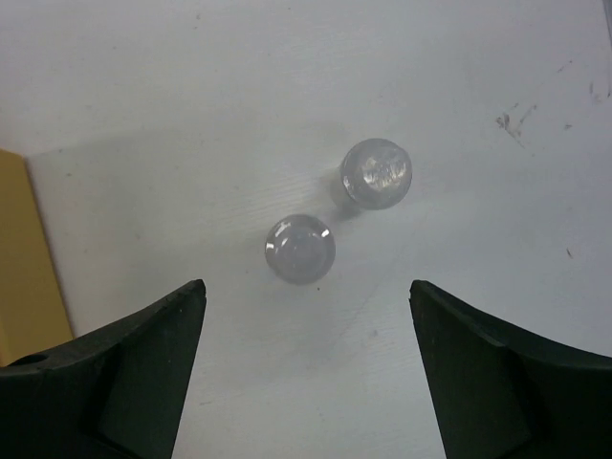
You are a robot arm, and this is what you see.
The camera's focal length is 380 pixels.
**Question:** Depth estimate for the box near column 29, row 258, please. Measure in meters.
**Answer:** Estimated at 0.271 m.

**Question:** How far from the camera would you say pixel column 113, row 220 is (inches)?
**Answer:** The depth is 11.8 in.

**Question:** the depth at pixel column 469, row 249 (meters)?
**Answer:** Approximately 0.313 m.

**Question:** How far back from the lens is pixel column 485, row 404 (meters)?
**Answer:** 0.087 m from the camera.

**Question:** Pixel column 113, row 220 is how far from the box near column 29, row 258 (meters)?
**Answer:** It's about 0.062 m.

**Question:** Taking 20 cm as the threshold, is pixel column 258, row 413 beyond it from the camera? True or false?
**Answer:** True

